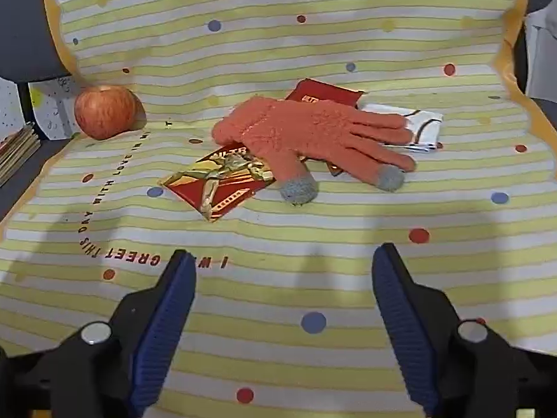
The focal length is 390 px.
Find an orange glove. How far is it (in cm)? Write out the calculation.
Pixel: (315, 131)
Edges: (246, 148), (411, 157)
Size in pixels = sqrt((411 - 246)**2 + (157 - 148)**2) = 165 px
Actual size ~ 14.4 cm
Depth = focal length * actual size / size in pixels = 390 * 14.4 / 165 = 34.0 cm
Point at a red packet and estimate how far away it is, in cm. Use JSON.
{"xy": [322, 92], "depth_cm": 40.4}
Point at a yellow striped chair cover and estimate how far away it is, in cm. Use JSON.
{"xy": [411, 204], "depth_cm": 29.0}
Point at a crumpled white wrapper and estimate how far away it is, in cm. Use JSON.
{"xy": [417, 123], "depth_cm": 35.6}
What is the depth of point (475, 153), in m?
0.325
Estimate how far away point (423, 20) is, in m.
0.391
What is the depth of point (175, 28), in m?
0.413
